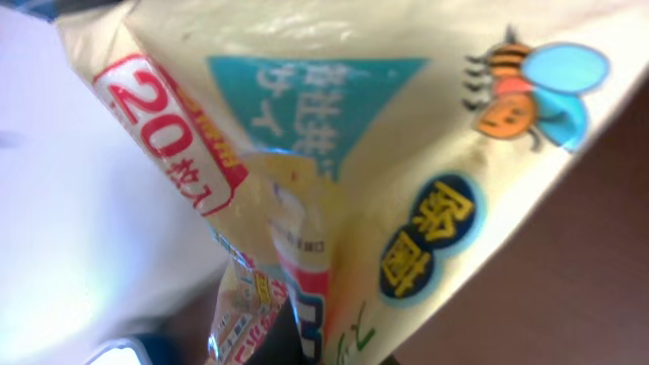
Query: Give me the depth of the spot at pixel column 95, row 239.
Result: Approximately 14.7 in.
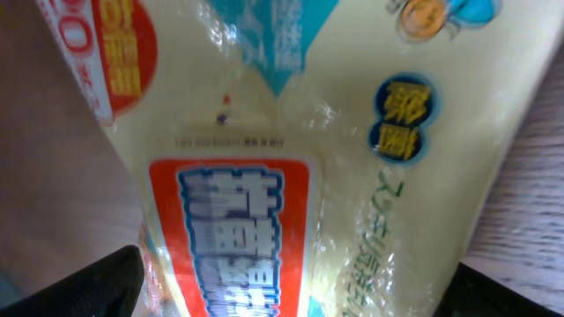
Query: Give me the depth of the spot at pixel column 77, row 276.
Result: Approximately 2.7 in.
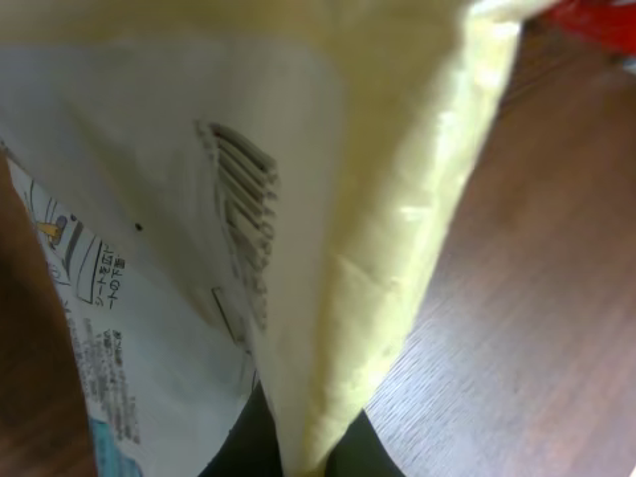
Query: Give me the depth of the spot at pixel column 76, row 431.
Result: Approximately 7.1 in.
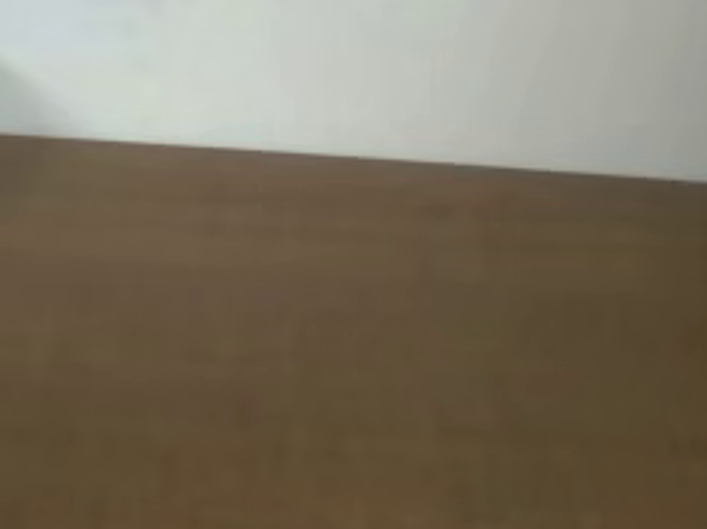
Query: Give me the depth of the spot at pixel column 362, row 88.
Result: Approximately 24.3 in.
